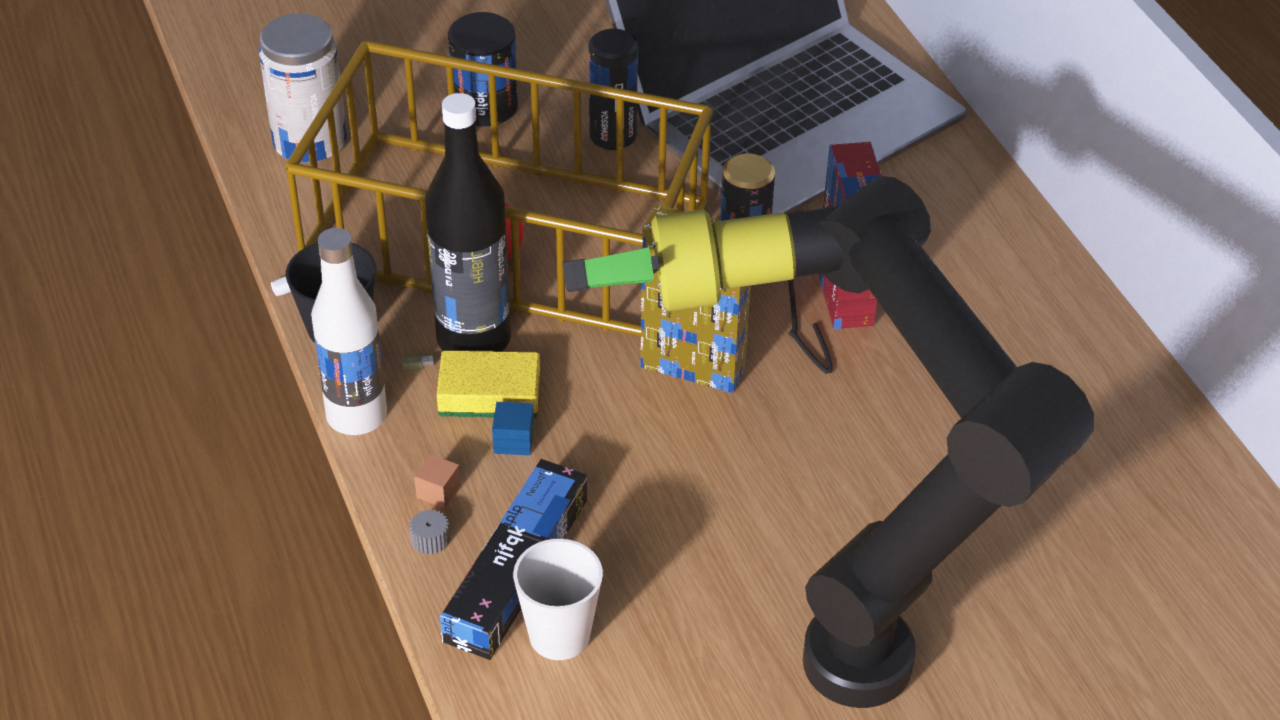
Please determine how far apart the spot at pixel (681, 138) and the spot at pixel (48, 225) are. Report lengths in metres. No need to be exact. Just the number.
1.5

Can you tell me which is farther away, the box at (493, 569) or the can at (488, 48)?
can

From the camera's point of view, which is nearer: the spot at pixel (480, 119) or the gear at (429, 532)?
gear at (429, 532)

